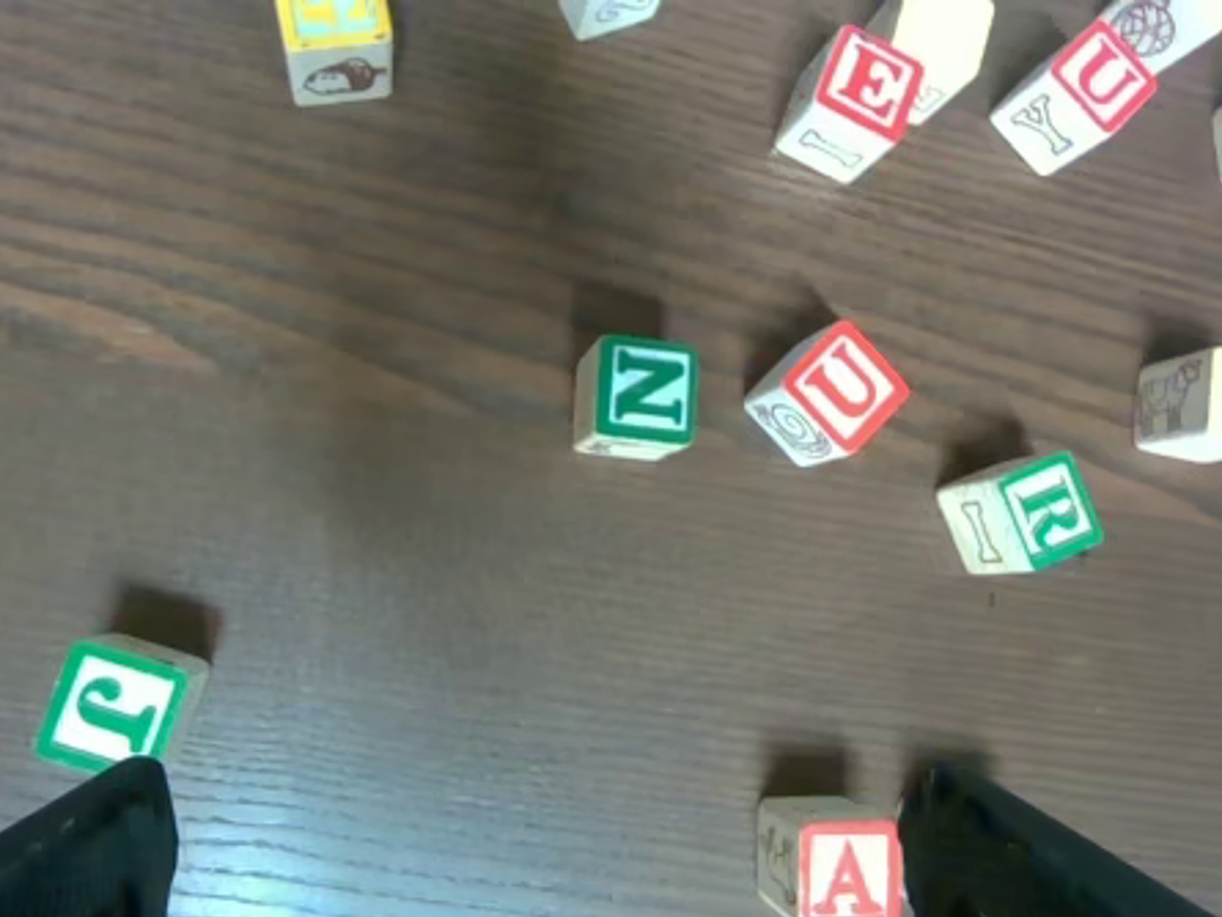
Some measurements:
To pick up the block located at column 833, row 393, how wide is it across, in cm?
Just about 3.9 cm.
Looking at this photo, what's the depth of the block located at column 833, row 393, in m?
Roughly 0.260 m.
